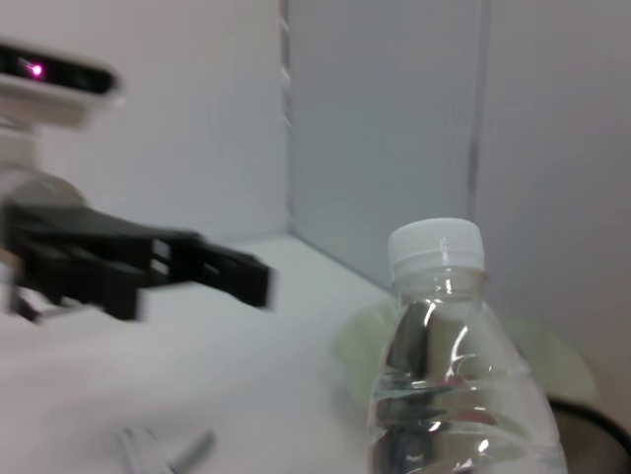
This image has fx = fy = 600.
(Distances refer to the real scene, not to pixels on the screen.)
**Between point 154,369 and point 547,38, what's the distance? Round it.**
Approximately 47 cm

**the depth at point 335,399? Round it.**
Approximately 55 cm

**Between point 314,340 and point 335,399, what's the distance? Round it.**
Approximately 11 cm

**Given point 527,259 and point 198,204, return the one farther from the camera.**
Point 198,204

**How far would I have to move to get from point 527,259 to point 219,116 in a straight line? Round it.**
Approximately 50 cm

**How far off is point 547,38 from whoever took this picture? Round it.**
Approximately 51 cm

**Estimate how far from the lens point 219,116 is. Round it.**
Approximately 87 cm

